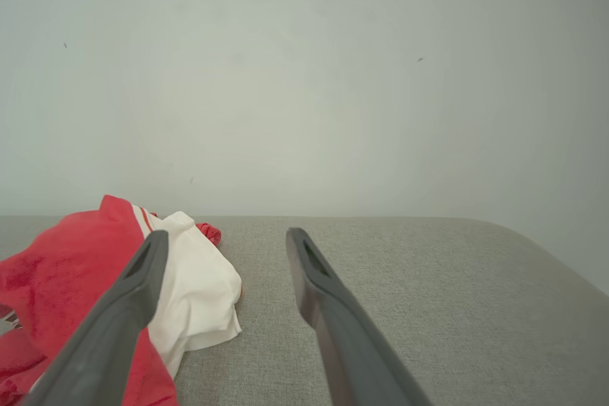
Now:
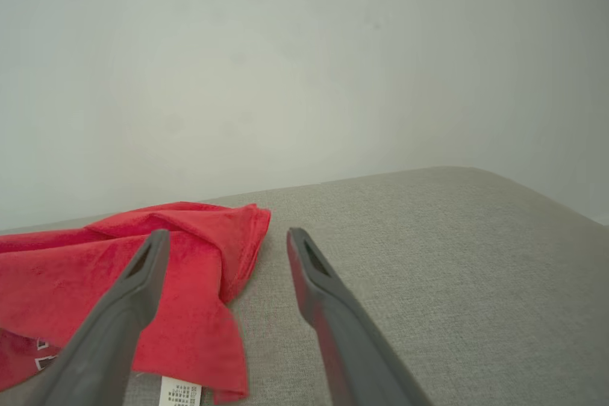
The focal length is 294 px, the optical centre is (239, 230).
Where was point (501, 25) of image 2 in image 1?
[552, 78]
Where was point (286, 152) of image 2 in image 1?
[303, 176]
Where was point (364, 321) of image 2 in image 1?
on the gripper
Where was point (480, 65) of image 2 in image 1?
[522, 116]
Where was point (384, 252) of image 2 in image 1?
[405, 327]
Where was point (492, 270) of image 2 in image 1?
[525, 371]
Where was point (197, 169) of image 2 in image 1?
[207, 180]
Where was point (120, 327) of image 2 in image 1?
on the gripper
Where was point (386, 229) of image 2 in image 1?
[409, 296]
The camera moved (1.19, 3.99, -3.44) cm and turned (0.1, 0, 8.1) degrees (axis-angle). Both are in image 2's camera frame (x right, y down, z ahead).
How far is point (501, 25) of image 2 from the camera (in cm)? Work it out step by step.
In image 1: (552, 78)
Lens distortion: too large to triangulate
Depth by eye: about 46.7 cm
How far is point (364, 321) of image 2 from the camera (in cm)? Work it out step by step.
In image 1: it moves with the camera, so can't triangulate
Depth by eye: about 7.1 cm
